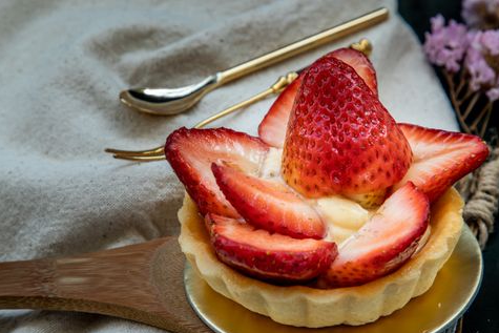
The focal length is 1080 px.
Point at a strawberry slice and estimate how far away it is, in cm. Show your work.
Pixel: (341, 137)
Opposite edges: (312, 64), (364, 192)
Size in the image = √((364 − 312)² + (192 − 64)²) = 138 px
True size ≈ 3.7 cm
Distance from the camera = focal length × true size ÷ size in the image = 1080 × 3.7 ÷ 138 = 29.0 cm
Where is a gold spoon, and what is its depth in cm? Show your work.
Pixel: (238, 70)
Opposite edges: (129, 106), (388, 14)
Size in the image = √((388 − 129)² + (106 − 14)²) = 275 px
True size ≈ 9.7 cm
Distance from the camera = focal length × true size ÷ size in the image = 1080 × 9.7 ÷ 275 = 38.1 cm
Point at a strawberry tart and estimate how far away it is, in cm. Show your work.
Pixel: (323, 200)
Opposite edges: (181, 222), (486, 155)
Size in the image = √((486 − 181)² + (222 − 155)²) = 312 px
True size ≈ 8.3 cm
Distance from the camera = focal length × true size ÷ size in the image = 1080 × 8.3 ÷ 312 = 28.7 cm
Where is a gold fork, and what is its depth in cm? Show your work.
Pixel: (237, 106)
Opposite edges: (113, 157), (370, 43)
Size in the image = √((370 − 113)² + (157 − 43)²) = 281 px
True size ≈ 9.3 cm
Distance from the camera = focal length × true size ÷ size in the image = 1080 × 9.3 ÷ 281 = 35.7 cm
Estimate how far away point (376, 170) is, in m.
0.288
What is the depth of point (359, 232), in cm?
28.3
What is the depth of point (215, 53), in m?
0.402
